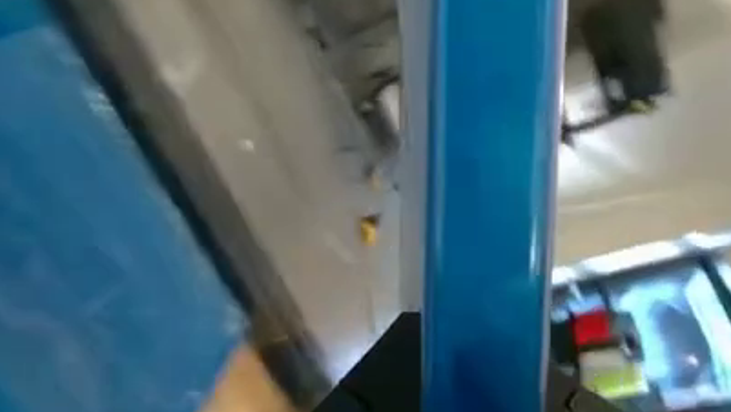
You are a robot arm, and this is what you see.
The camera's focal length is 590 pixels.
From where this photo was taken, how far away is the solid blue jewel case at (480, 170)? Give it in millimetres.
Roughly 56mm

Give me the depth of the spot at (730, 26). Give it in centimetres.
Roughly 331.9cm

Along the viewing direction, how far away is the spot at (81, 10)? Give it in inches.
Roughly 10.8in

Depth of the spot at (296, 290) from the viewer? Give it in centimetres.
Roughly 36.4cm

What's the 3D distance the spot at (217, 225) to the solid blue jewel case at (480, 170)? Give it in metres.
Roughly 0.274m

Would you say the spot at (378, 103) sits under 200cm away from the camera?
Nope

